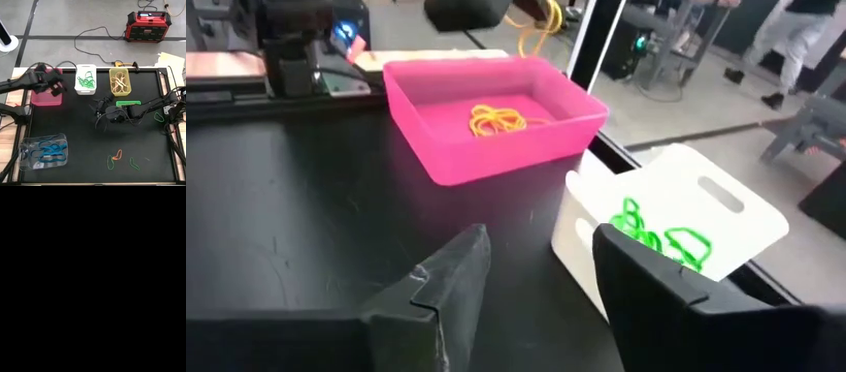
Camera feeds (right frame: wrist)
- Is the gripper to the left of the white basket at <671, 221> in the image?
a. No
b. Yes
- b. Yes
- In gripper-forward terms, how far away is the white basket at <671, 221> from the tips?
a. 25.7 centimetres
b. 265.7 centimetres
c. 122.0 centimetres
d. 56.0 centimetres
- a. 25.7 centimetres
